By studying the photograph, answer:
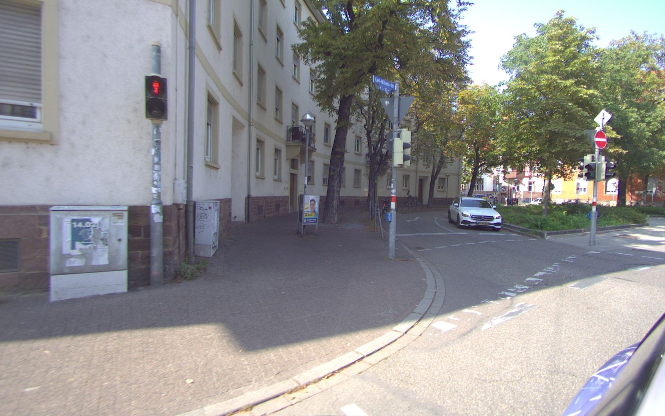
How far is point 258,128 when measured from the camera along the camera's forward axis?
1478 centimetres

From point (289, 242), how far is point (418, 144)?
27.8 m

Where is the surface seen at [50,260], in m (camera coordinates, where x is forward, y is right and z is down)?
(4.16, -3.35, 0.66)

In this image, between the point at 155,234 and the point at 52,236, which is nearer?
the point at 52,236

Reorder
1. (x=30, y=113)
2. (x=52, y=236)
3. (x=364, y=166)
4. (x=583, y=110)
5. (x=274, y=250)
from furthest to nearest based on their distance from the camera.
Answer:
(x=364, y=166)
(x=583, y=110)
(x=274, y=250)
(x=30, y=113)
(x=52, y=236)

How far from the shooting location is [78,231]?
4.22m

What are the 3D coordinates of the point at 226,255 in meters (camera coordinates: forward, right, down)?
(6.82, -2.02, 0.98)

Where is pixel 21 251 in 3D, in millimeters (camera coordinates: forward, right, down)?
(4234, -3775, 556)

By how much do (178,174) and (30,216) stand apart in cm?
193

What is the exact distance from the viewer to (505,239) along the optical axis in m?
11.8

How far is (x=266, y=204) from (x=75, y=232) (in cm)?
1199

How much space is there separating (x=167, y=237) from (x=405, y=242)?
26.0 ft

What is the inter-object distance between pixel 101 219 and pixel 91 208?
0.16 m

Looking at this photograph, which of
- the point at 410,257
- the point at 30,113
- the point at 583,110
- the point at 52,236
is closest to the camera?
the point at 52,236

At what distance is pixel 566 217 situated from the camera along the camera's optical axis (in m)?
15.9

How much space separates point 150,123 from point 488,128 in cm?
3181

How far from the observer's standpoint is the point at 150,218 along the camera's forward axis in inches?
191

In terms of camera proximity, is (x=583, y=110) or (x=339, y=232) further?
(x=583, y=110)

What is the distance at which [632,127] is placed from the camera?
21.7 m

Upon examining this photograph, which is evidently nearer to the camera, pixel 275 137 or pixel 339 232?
pixel 339 232

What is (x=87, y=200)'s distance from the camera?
4579 millimetres

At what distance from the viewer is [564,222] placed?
15.3m

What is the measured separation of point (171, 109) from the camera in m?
5.06
